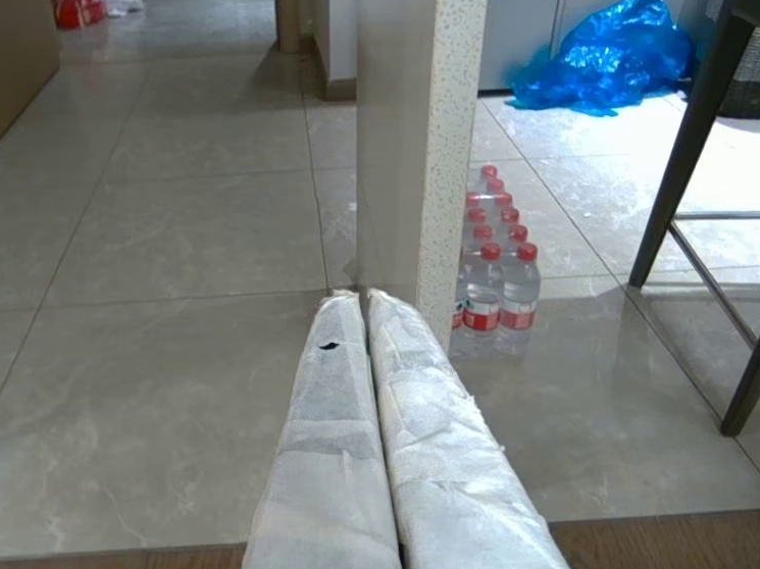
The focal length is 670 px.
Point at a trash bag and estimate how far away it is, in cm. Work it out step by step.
Location: (623, 58)
Edges: (517, 107), (679, 28)
Apparent span = sqrt((679 - 517)^2 + (107 - 28)^2) = 180 px
Real span: about 57.4 cm
Depth = focal length * real span / apparent span = 670 * 57.4 / 180 = 213.7 cm
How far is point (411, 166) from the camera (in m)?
0.688
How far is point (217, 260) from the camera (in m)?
1.523
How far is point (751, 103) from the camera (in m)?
2.063
